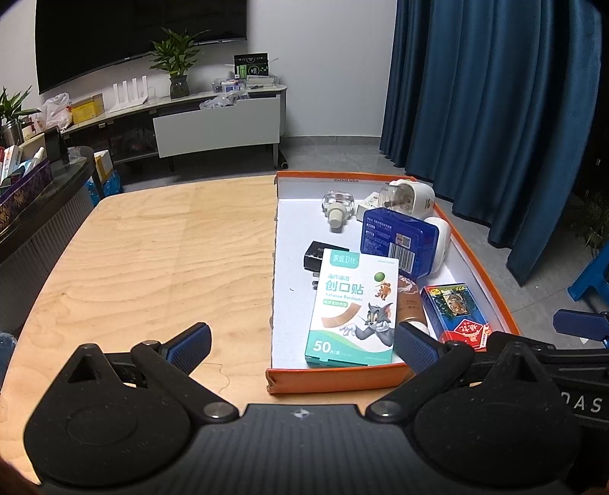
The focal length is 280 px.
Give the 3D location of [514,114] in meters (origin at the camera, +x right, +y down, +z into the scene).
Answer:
(0.840, -0.584, 0.785)

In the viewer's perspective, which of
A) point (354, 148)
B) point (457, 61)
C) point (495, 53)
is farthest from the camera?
point (354, 148)

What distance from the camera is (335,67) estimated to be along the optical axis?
1442mm

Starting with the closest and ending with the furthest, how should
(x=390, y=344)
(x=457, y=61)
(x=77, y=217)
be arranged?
1. (x=390, y=344)
2. (x=77, y=217)
3. (x=457, y=61)

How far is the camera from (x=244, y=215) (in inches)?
16.39

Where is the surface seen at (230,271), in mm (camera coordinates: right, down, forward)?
(-85, 12, 325)

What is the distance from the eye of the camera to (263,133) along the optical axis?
124.6cm

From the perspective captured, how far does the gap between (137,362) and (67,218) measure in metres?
0.655

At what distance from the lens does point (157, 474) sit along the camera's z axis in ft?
0.118

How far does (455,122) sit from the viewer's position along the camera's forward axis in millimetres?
1073

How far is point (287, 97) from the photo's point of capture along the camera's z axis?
1.548 metres

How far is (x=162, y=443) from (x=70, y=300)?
0.353m

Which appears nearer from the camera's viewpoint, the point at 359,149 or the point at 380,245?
the point at 380,245

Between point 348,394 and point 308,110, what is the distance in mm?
1769

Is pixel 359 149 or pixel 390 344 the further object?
pixel 359 149

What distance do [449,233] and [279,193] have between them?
26.3 centimetres

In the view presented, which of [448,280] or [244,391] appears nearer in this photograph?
[244,391]

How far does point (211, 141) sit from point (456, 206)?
1189 mm

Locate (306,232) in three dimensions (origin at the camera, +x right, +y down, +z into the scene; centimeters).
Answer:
(0.5, -3.7, 38.2)

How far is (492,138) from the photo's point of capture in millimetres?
904

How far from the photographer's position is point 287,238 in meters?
0.373

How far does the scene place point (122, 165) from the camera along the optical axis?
137.3 cm

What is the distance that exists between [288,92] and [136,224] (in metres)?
1.494
